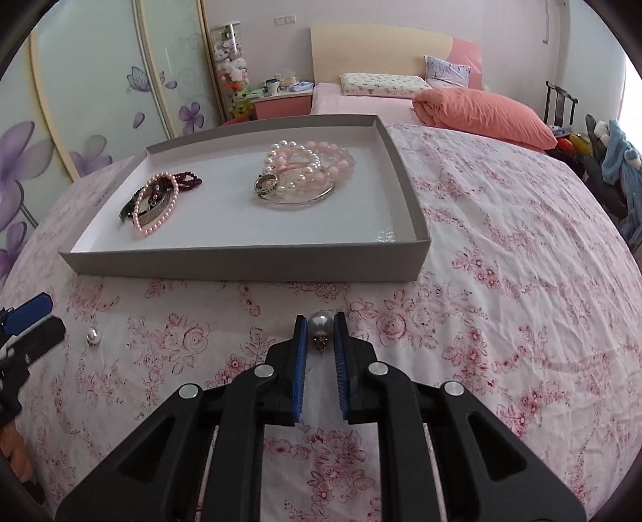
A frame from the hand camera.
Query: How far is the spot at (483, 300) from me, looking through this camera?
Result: 13 centimeters.
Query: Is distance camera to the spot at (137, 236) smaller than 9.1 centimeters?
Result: No.
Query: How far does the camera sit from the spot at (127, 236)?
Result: 19 centimeters.
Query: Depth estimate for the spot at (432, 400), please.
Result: 7 centimeters.
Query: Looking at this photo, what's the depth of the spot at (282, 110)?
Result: 162 centimeters.
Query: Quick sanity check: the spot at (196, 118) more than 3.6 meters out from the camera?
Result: No.
